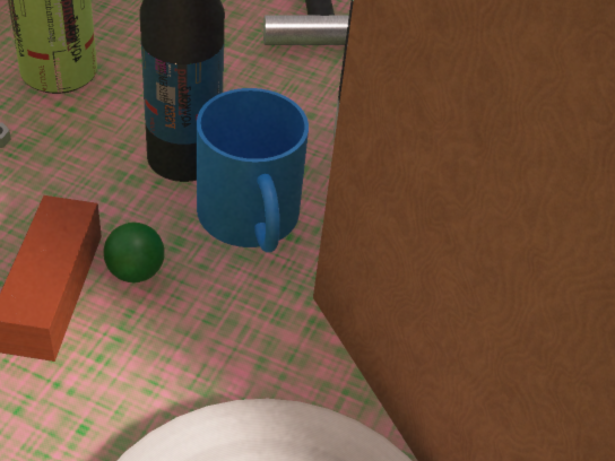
the block seen at (46, 279) ↔ the mug seen at (248, 180) distance: 152 millimetres
distance from the ball seen at (133, 252) to pixel (106, 54): 275 millimetres
camera-to-pixel (452, 41) distance: 446 millimetres
viewer distance to the block seen at (46, 279): 644 millimetres
distant one of pixel (414, 427), pixel (106, 54): pixel (106, 54)
